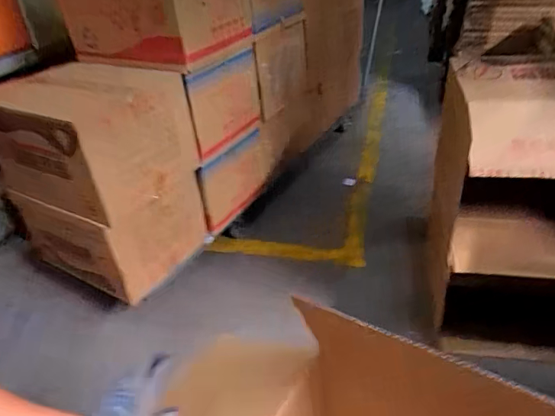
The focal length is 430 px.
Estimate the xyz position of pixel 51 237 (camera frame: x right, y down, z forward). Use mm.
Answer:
(-878, 115, 1660)

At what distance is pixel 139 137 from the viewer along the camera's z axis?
1394 mm

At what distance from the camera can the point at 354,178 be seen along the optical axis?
2.283m

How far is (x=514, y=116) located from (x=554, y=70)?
25.5 centimetres

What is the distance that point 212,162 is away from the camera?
5.397 feet

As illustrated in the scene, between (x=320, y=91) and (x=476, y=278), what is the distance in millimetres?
1240

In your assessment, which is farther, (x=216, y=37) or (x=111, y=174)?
(x=216, y=37)

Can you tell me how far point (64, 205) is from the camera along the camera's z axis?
1462 mm

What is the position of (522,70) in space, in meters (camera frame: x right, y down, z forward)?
(0.735, -0.413, 1.271)

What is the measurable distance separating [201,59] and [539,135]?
109.6 cm

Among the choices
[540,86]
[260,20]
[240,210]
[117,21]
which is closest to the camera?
[540,86]

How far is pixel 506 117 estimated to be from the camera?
1.158m

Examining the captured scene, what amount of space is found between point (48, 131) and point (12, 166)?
28.3 centimetres

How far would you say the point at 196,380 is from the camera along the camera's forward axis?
0.764m

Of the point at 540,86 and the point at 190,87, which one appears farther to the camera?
the point at 190,87

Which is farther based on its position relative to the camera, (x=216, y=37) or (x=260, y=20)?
(x=216, y=37)

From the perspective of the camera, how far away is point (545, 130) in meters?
1.129

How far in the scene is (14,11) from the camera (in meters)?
2.177

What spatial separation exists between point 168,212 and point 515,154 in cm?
114.9

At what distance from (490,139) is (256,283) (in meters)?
1.252

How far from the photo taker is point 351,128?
9.533 ft

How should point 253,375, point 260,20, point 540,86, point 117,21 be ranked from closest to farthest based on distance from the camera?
point 253,375
point 540,86
point 260,20
point 117,21

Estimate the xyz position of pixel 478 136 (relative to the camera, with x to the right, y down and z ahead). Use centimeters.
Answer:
(52.9, -19.0, 112.0)
